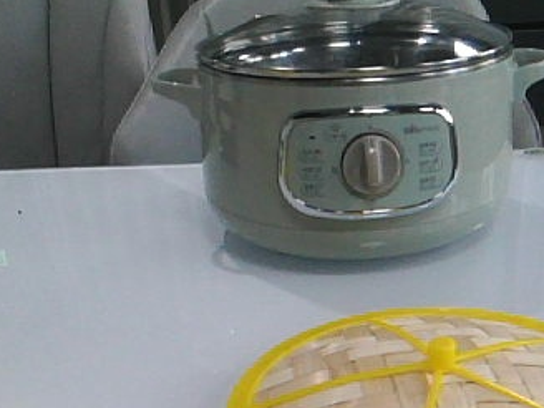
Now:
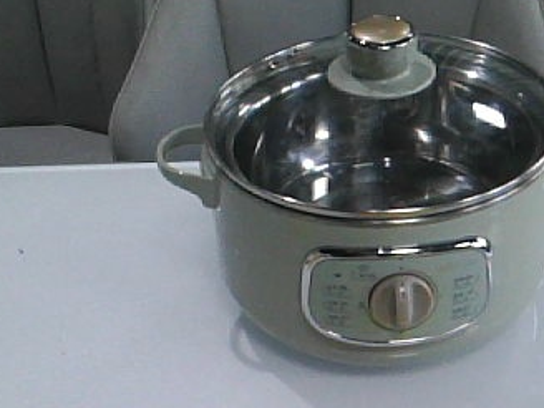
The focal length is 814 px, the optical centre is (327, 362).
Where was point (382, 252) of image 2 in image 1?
[352, 112]
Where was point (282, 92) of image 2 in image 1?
[263, 39]
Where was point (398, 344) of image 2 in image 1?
[371, 215]
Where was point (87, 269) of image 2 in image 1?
[80, 222]
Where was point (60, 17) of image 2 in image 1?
[73, 130]
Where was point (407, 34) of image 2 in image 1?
out of view
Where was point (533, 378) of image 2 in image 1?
[501, 272]
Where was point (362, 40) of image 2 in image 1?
out of view
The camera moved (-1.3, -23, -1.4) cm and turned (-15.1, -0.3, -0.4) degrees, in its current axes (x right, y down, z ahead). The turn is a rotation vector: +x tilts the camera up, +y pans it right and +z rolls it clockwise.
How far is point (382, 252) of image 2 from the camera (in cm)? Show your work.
In image 1: (352, 112)
Lens distortion: small
Without the rotation = (352, 112) rotated by (15.1, 0.3, 0.4) degrees = (363, -150)
Disparity in y = -150 - 252 = -402 px
Pixels from centre = -150 - 362 = -512 px
Depth = (focal length * move down - pixels from centre * move ahead) / disparity = (814 * (-23) - (-512) * (-1.4)) / (-402) = (-18722 - 716.8) / (-402) = -19438.8 / (-402) = 48.4 cm
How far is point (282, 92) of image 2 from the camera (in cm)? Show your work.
In image 1: (263, 39)
Lens distortion: small
Without the rotation = (263, 39) rotated by (15.1, 0.3, 0.4) degrees = (261, -246)
Disparity in y = -246 - 92 = -338 px
Pixels from centre = -246 - 362 = -608 px
Depth = (focal length * move down - pixels from centre * move ahead) / disparity = (814 * (-23) - (-608) * (-1.4)) / (-338) = (-18722 - 851.2) / (-338) = -19573.2 / (-338) = 57.9 cm
